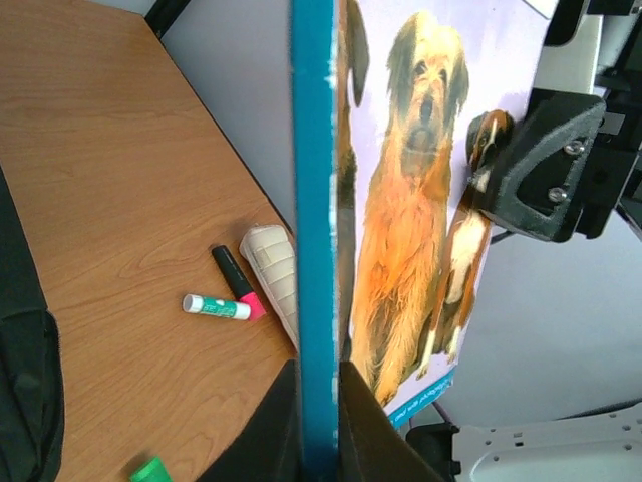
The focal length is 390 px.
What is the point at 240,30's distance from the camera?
2.210 feet

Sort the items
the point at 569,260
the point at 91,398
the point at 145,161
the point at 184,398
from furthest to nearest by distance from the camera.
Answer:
1. the point at 569,260
2. the point at 145,161
3. the point at 184,398
4. the point at 91,398

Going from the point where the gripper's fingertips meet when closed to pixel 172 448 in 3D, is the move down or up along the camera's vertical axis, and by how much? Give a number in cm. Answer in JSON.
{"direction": "down", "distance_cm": 14.9}

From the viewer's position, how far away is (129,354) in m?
0.361

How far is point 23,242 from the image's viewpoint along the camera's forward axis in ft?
0.955

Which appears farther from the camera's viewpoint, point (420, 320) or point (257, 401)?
point (257, 401)

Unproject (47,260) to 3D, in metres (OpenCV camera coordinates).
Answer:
(-0.239, 0.015, 0.345)

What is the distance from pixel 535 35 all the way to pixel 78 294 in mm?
382

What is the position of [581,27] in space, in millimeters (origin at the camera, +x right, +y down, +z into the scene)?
(115, -94, 169)

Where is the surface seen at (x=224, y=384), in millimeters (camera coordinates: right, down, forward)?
(-101, 153, 424)

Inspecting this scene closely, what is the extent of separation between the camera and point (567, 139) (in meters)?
0.156

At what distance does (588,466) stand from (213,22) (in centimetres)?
79.9

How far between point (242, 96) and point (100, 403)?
0.554m

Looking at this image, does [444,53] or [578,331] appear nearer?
[444,53]

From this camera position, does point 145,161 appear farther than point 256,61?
No

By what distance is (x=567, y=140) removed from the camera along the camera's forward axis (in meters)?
0.156

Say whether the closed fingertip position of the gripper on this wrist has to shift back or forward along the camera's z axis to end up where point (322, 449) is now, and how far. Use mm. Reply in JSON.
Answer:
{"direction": "back", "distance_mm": 29}

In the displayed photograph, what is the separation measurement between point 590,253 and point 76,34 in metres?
0.798

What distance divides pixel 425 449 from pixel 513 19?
1.409ft

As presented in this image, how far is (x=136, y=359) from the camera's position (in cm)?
36.4

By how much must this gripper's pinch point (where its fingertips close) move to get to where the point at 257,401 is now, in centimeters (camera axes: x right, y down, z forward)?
(-6.9, 14.6, 35.1)

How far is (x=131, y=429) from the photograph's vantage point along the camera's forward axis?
330 mm

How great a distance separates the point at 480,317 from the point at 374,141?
0.668 m

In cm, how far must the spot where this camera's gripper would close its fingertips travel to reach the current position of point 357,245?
3.6

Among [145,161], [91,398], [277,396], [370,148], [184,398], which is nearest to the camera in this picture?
[277,396]

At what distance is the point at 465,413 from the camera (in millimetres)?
754

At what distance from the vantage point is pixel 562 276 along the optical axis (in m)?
0.621
